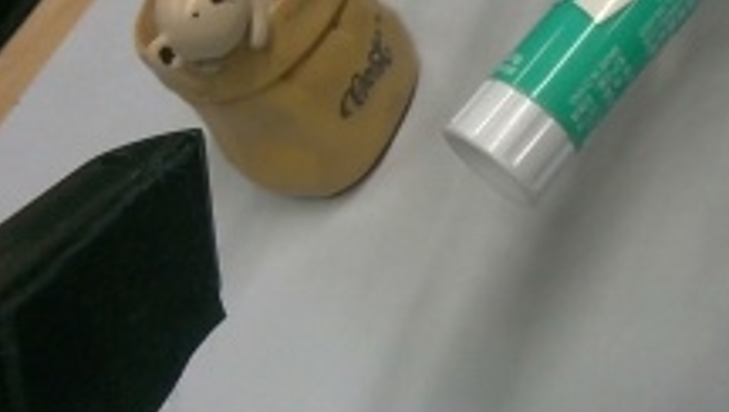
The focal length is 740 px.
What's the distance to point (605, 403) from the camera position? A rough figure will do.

Approximately 0.20 meters

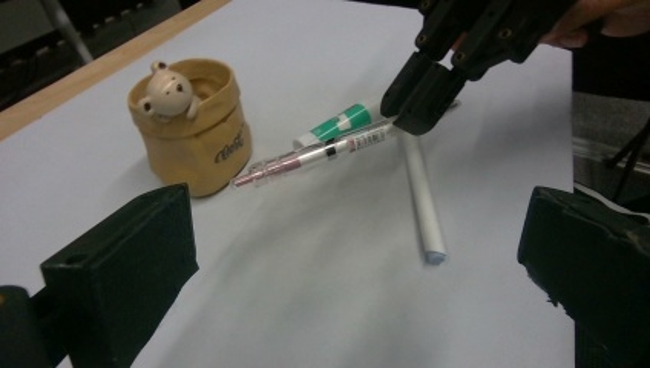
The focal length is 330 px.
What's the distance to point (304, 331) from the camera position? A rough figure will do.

Approximately 0.19 meters

